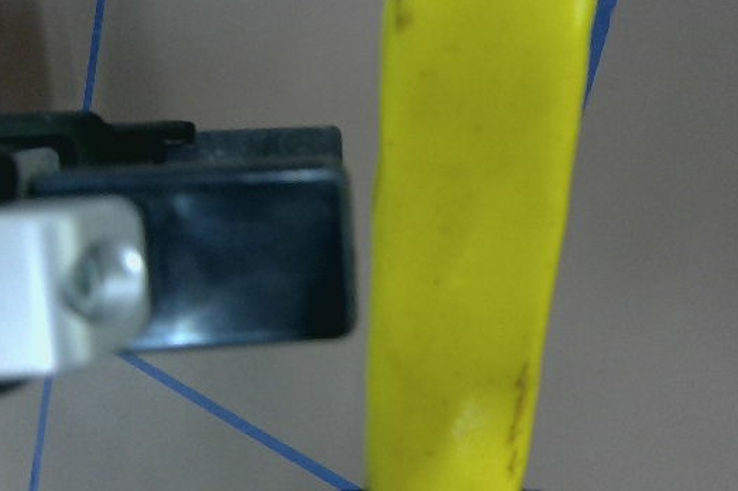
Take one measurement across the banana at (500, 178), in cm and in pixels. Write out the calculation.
Physical size ≈ 3.1 cm
Edges: (378, 162), (568, 187)
Size in the image = √((568 - 378)² + (187 - 162)²) = 192 px
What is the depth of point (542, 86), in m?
0.098
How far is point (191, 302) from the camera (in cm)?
9.4
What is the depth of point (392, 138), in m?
0.103
